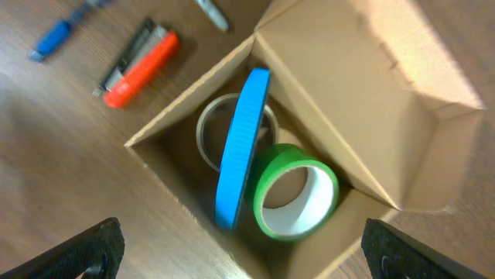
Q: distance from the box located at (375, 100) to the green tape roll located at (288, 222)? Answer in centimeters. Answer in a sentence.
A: A straight line from the box located at (375, 100) to the green tape roll located at (288, 222) would be 15 cm long.
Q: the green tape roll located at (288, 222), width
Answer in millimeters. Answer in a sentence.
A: A gripper closing on the green tape roll located at (288, 222) needs an opening of about 83 mm.
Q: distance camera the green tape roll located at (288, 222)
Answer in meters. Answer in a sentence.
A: The estimated depth of the green tape roll located at (288, 222) from the camera is 0.28 m.
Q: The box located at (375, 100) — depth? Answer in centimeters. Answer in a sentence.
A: The depth of the box located at (375, 100) is 24 cm.
